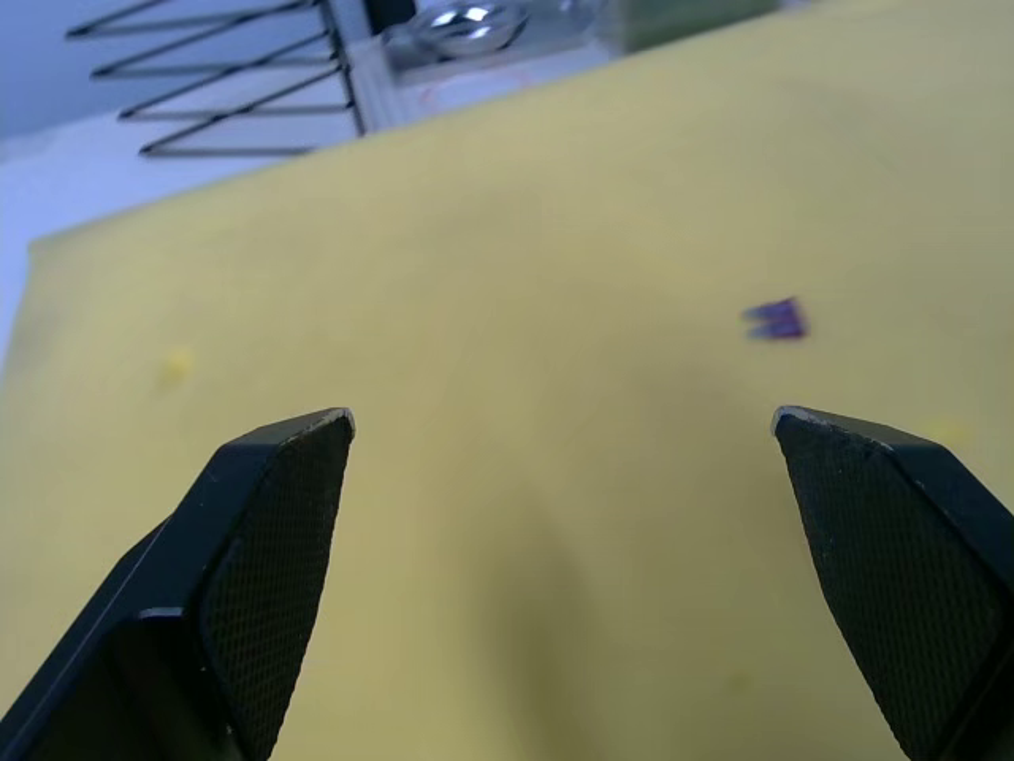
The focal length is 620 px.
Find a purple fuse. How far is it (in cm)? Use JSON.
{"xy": [773, 321], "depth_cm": 23.1}
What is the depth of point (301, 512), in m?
0.08
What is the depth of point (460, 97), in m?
0.49
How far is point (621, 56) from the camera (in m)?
0.45
